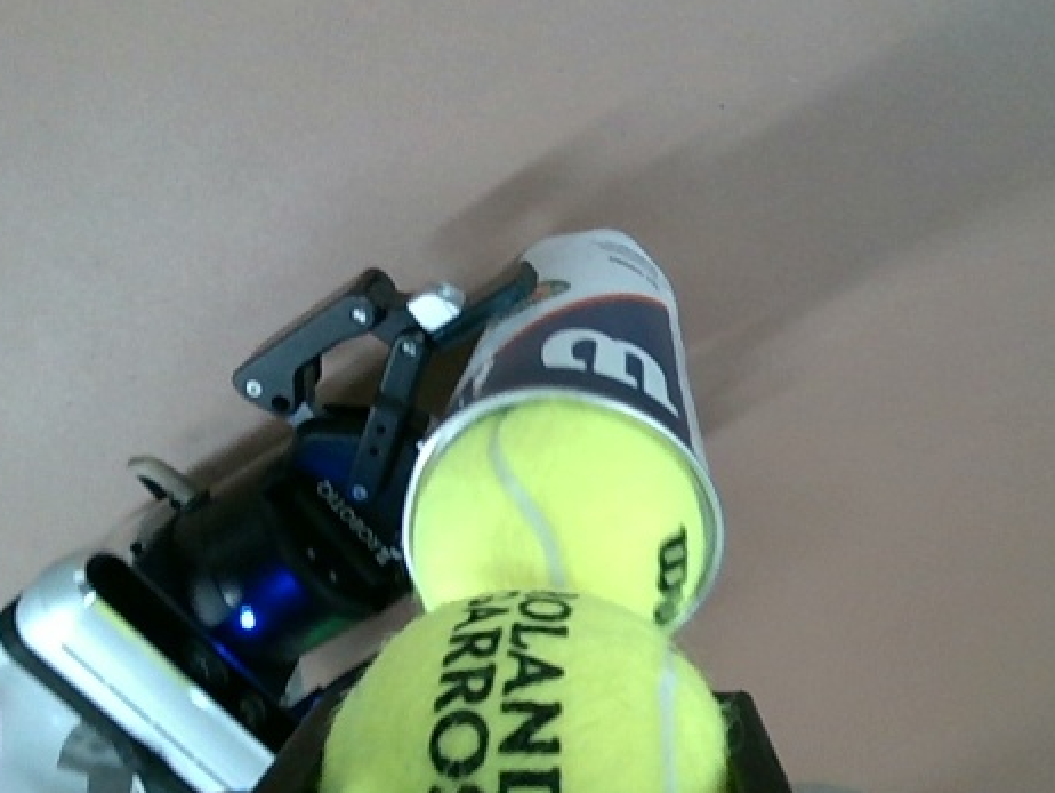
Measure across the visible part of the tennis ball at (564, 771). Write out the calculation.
Actual span ≈ 5.4 cm
Opposite edges: (323, 771), (727, 771)
Apparent span = 727 - 323 = 404 px
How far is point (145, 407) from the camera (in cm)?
42.7
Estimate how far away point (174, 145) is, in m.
0.375
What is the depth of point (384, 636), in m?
0.441
